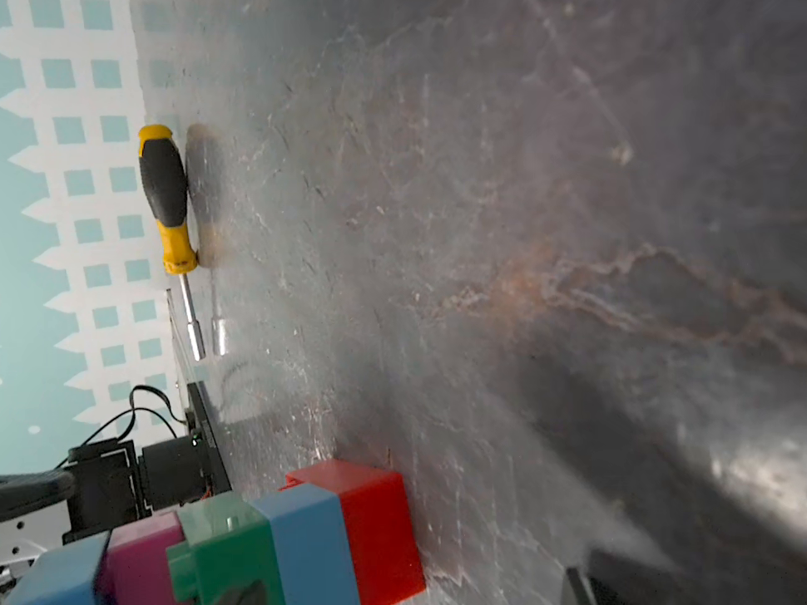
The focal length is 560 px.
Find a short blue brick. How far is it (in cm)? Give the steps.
Position in the image: (303, 514)
Endpoints: (279, 572), (349, 550)
Span in pixels = √((349 − 279)² + (572 − 550)²) = 73 px
True span ≈ 1.9 cm
Depth = focal length × true span / span in pixels = 560 × 1.9 / 73 = 14.6 cm
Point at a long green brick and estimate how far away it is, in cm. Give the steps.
Position in the image: (225, 555)
Endpoints: (173, 591), (278, 570)
Span in pixels = √((278 − 173)² + (591 − 570)²) = 107 px
True span ≈ 2.6 cm
Depth = focal length × true span / span in pixels = 560 × 2.6 / 107 = 13.6 cm
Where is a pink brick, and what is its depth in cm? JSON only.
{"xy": [136, 579], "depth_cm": 14.6}
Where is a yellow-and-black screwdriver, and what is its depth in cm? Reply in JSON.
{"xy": [164, 181], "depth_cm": 42.3}
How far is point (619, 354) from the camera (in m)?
0.082
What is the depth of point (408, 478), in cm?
15.6
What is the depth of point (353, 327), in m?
0.174
